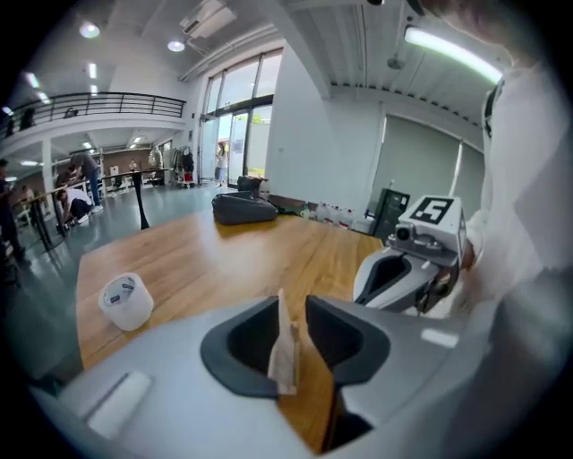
Input: Can you tell how far point (397, 237) is from the camera?
Output: 0.16m
Input: Can you see whether point (265, 173) or point (320, 186) is farther from the camera?
Output: point (265, 173)
Input: Camera-to-point (382, 264) range?
Output: 0.15m
Input: How far off is point (316, 160) from whoever took this picture?
Output: 2.41m
Input: Not the pixel distance, the real one: how far is point (382, 264) from point (276, 230)?
Output: 0.50m
Input: Between point (346, 124) and point (276, 230), which is further from where the shot was taken?
Output: point (346, 124)
